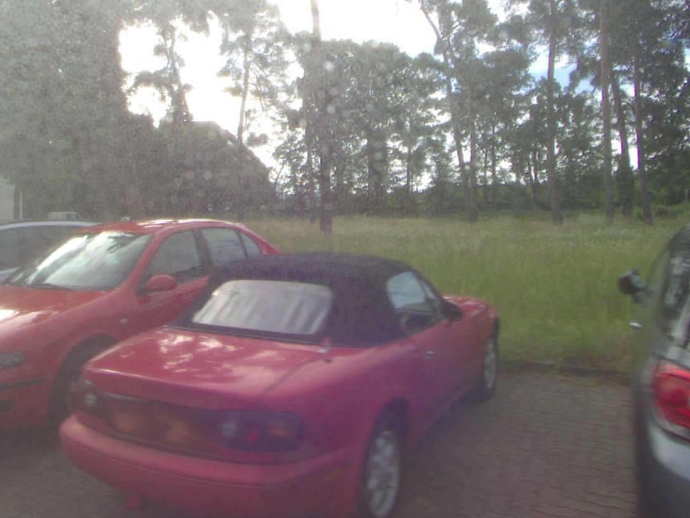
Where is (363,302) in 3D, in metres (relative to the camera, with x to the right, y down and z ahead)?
(0.09, 0.22, 3.42)

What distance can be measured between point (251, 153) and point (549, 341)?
52.2m

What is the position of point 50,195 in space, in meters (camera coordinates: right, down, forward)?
(-13.13, -2.69, 26.12)

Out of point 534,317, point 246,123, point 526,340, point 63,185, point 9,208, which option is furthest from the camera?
point 9,208

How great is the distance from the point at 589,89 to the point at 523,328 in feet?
158

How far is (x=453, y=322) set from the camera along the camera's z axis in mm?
4039

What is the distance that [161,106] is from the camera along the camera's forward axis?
1437 cm

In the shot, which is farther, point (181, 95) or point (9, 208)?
point (9, 208)

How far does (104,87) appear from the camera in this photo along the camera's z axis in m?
12.9

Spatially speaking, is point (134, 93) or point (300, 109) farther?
point (300, 109)

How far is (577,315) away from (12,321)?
602 cm

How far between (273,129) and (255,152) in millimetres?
3268

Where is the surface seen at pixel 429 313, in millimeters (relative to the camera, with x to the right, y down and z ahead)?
(536, 339, 4133)

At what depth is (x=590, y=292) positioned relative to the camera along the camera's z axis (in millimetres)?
8178

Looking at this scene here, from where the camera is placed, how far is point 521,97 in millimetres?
53378

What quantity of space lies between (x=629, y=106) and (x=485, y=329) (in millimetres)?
51089

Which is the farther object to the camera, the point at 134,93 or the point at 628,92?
the point at 628,92

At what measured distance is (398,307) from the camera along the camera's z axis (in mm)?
3596

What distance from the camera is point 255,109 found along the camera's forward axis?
184 ft

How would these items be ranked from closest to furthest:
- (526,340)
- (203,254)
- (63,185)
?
(203,254), (526,340), (63,185)

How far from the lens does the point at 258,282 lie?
3.61m

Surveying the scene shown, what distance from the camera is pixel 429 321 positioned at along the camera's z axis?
4.15 meters

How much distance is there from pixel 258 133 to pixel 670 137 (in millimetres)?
33419
